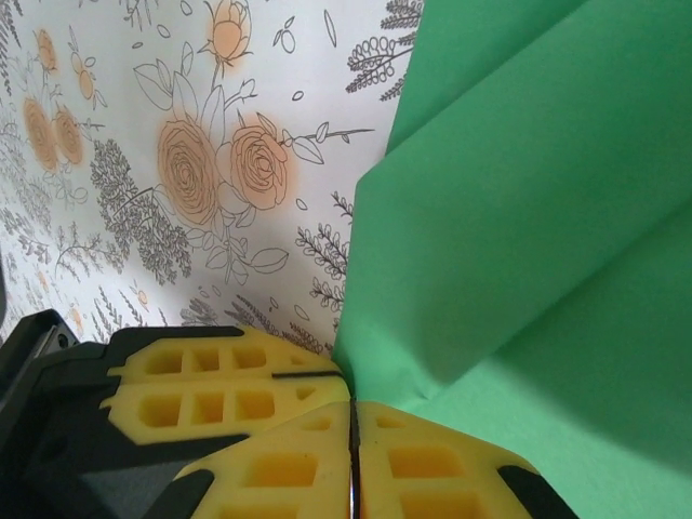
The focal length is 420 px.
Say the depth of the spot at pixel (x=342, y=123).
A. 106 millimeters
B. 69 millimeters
A
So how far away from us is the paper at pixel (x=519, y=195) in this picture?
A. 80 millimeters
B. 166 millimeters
A
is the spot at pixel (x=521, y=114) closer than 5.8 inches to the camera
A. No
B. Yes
B
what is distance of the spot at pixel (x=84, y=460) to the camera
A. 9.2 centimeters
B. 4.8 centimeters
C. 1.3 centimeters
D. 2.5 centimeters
A
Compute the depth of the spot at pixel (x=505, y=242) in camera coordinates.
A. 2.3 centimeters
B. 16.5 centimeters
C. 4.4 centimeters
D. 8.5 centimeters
D
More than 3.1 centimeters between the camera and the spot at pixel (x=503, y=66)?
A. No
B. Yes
B
